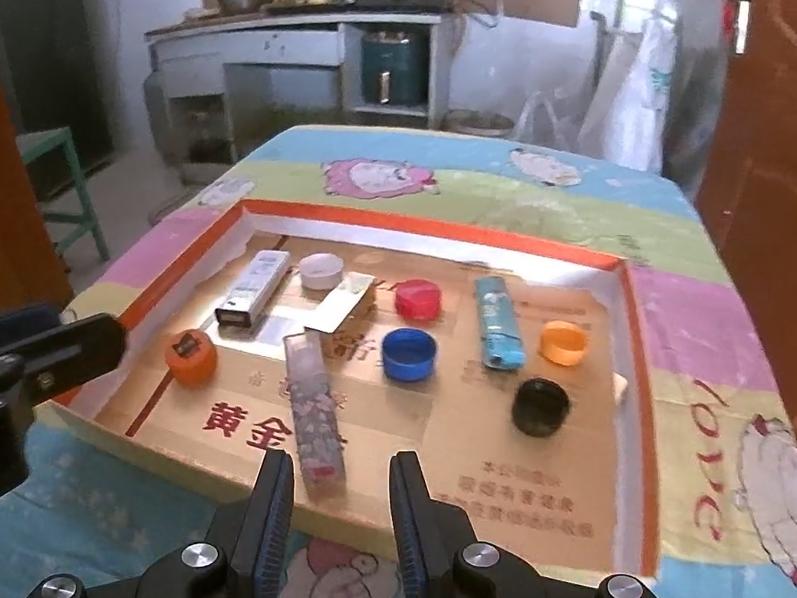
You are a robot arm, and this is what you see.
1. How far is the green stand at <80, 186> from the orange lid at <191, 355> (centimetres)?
Around 154.4 centimetres
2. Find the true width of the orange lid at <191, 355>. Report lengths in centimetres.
Around 3.1 centimetres
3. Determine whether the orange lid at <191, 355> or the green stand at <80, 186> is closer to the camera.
The orange lid
